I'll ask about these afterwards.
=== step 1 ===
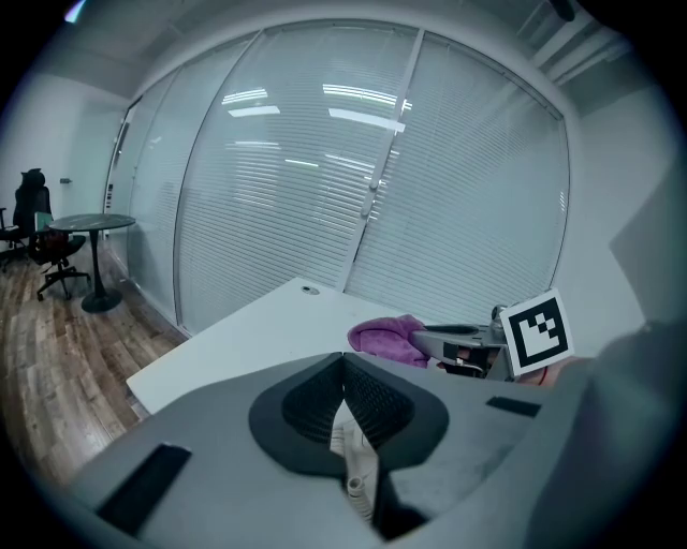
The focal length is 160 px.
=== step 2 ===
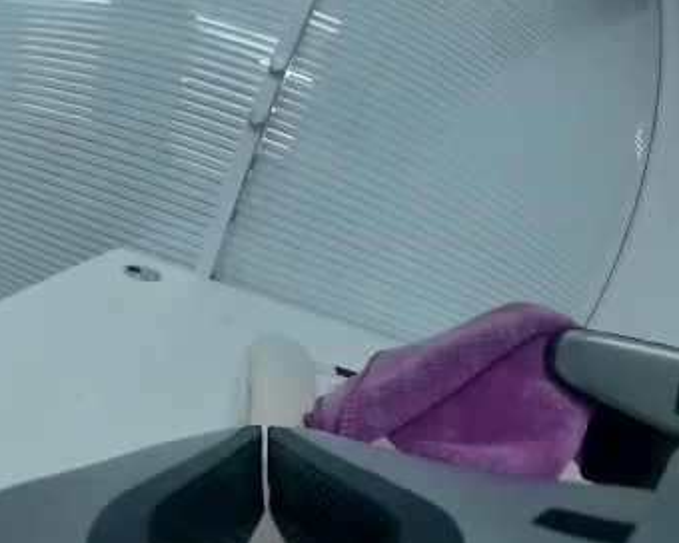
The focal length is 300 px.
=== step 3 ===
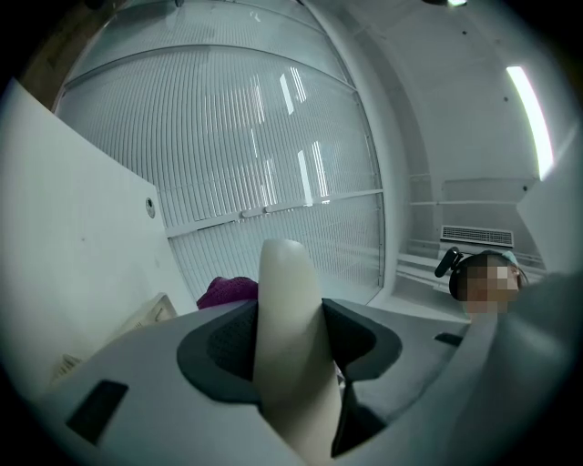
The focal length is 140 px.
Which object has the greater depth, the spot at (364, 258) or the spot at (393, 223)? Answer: spot at (393, 223)
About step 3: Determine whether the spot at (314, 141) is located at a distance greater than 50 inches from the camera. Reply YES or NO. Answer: NO
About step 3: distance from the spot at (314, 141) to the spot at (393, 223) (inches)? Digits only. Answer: 49.4
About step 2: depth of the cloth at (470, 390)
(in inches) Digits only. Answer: 5.7
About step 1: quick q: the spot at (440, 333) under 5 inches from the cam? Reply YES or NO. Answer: NO
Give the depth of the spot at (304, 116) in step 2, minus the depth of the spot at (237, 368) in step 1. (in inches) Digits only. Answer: 13.9
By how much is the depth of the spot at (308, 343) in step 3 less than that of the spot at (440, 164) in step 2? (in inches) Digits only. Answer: 22.4
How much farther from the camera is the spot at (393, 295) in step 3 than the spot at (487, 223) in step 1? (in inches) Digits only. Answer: 39.3
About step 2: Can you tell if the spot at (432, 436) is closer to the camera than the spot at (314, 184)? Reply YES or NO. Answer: YES
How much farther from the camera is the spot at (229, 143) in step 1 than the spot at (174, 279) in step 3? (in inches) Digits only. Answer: 8.6
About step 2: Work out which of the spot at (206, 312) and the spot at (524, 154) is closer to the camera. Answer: spot at (206, 312)
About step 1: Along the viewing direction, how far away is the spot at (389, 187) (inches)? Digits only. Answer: 22.8
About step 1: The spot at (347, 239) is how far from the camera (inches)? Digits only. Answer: 24.7
